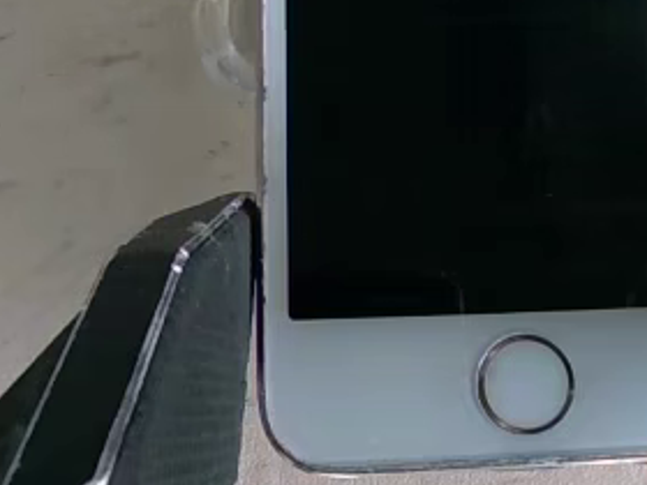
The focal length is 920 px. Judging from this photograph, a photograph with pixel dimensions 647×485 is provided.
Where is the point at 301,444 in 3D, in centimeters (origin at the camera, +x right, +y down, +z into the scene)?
(-0.2, 2.1, 9.9)

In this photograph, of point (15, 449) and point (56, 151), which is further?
point (56, 151)

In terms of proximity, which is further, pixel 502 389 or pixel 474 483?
pixel 474 483

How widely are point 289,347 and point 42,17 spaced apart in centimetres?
5.9

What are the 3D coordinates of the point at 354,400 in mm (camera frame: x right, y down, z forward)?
(3, 17, 99)

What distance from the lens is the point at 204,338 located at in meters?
0.083

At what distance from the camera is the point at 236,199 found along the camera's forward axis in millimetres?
98

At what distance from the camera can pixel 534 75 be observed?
101 mm

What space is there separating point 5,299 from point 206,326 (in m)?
0.049

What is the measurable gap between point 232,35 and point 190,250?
0.156 ft

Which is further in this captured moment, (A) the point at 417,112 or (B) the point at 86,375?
(A) the point at 417,112

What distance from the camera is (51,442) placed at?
0.065 meters

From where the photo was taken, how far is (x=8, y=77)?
0.124m

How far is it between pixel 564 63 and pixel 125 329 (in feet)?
0.189

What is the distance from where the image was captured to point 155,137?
12.2cm

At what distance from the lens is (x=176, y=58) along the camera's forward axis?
122 millimetres

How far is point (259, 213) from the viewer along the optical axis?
10.3 centimetres

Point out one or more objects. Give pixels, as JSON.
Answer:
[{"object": "clear plastic phone case", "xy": [234, 49]}]
